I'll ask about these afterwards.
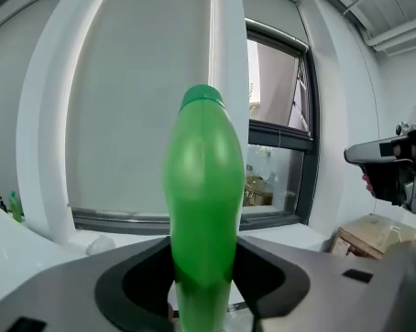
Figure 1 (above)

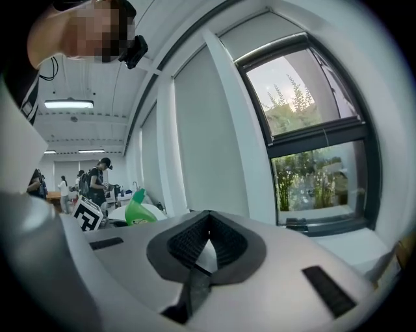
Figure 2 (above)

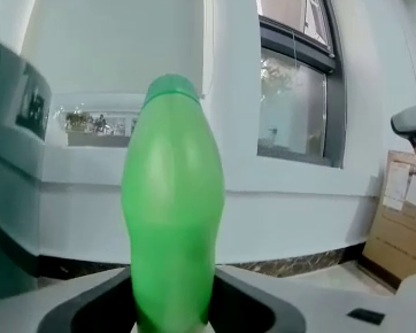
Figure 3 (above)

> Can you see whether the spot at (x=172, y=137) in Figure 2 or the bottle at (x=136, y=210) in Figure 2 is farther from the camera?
the spot at (x=172, y=137) in Figure 2
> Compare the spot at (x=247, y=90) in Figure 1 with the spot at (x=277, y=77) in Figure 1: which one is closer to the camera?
the spot at (x=247, y=90) in Figure 1
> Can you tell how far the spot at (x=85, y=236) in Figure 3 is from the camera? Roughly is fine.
381mm
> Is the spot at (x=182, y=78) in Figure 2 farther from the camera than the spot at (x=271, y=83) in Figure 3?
yes
